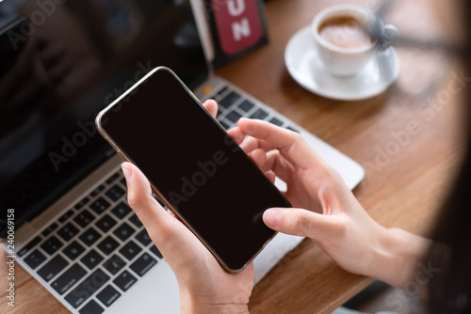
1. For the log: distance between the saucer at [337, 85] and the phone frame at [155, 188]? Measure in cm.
26.7 cm
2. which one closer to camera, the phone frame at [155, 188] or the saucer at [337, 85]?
the phone frame
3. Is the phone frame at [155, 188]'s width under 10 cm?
yes
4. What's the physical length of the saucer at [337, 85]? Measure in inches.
4.6 in
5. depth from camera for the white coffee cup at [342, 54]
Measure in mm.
749 mm
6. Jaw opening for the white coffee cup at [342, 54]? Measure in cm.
8.5 cm
